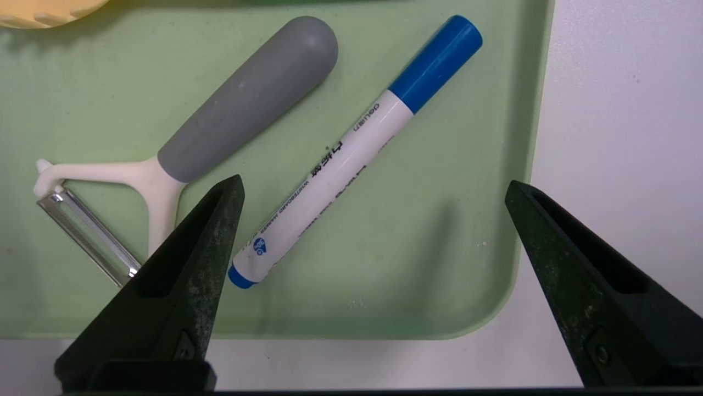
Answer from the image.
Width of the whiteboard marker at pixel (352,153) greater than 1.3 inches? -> no
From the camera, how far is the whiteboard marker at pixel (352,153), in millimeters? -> about 145 millimeters
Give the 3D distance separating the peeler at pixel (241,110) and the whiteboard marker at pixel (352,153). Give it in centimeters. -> about 4.7 centimeters
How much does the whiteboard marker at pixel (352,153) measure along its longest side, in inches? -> about 5.8 inches
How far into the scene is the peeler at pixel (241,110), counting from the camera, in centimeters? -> about 13.8 centimeters
